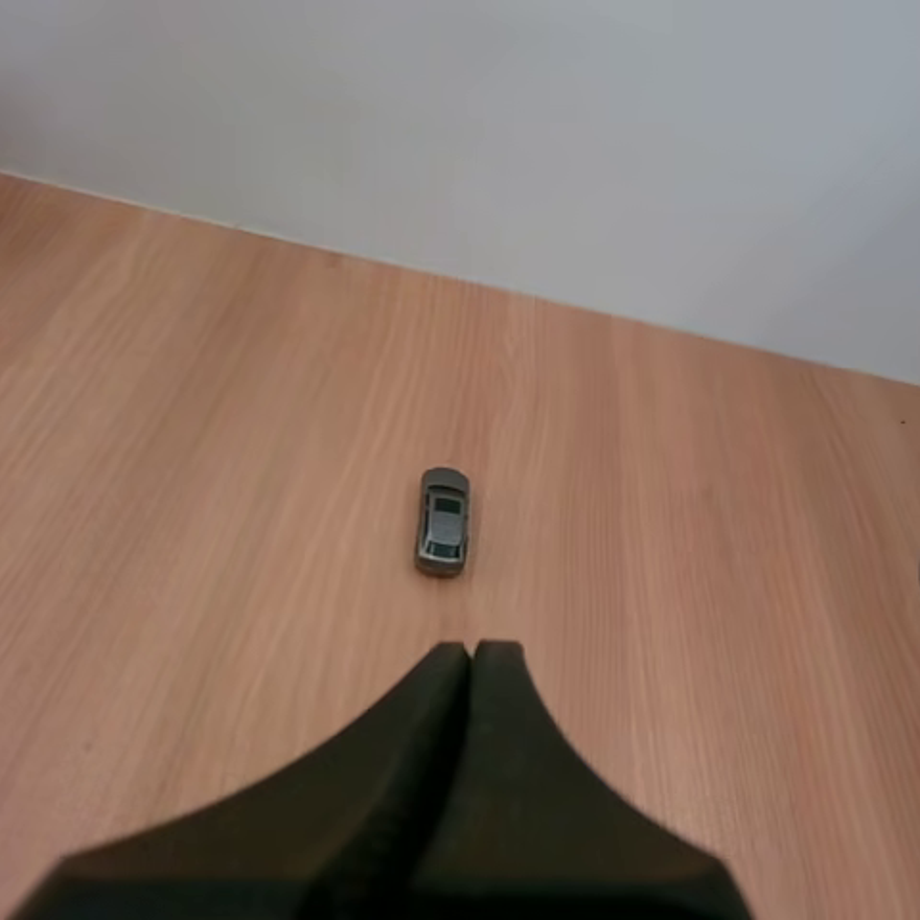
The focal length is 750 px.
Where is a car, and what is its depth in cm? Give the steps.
Location: (443, 541)
Edges: (420, 522), (468, 522)
Size in the image = 468 - 420 = 48 px
Real size ~ 2.4 cm
Distance = focal length * real size / size in the image = 750 * 2.4 / 48 = 37.5 cm
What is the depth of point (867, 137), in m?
0.483
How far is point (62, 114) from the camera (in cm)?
48.0
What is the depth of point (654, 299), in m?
0.576
